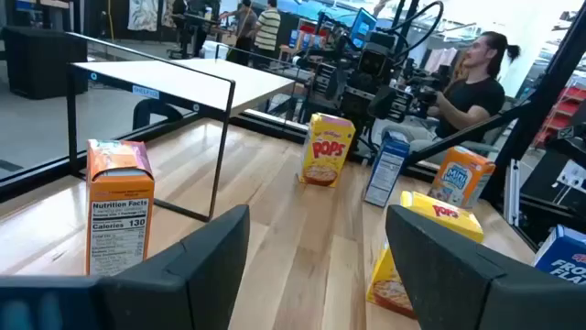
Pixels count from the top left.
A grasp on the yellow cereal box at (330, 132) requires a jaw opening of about 7.8 cm.
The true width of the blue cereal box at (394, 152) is 4.5 cm.
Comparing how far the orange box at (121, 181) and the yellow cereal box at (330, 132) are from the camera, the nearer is the orange box.
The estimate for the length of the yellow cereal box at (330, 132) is 13.1 cm.
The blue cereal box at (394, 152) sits 49.7 cm from the camera.
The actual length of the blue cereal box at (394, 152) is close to 12.3 cm.
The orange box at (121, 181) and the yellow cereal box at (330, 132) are 37.2 cm apart.
